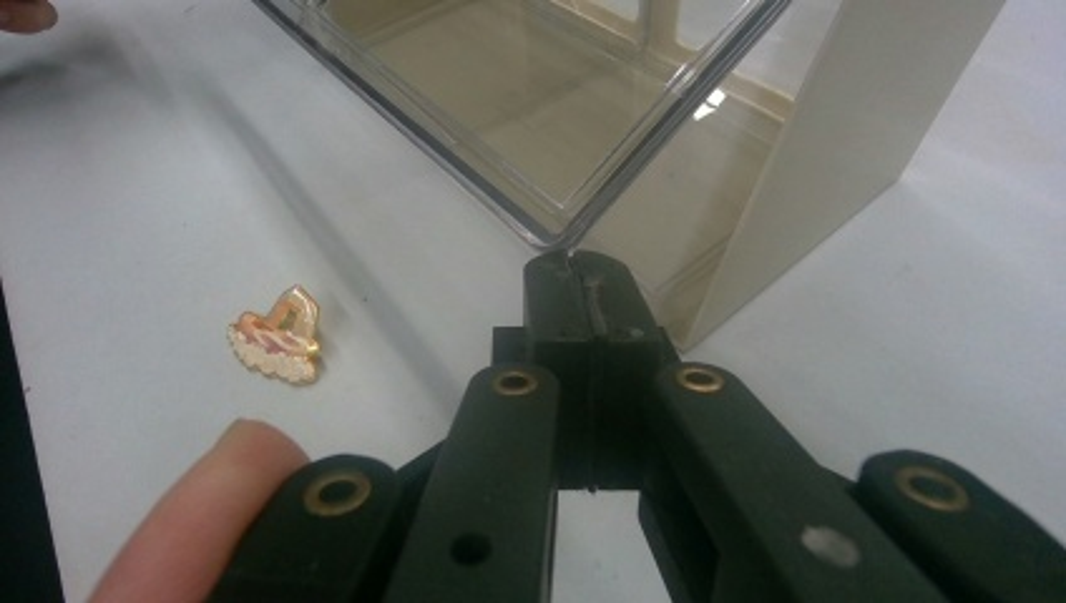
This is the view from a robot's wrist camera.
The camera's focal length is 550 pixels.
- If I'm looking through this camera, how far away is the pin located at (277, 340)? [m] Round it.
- Approximately 0.18 m.
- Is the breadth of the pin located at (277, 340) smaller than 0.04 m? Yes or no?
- Yes
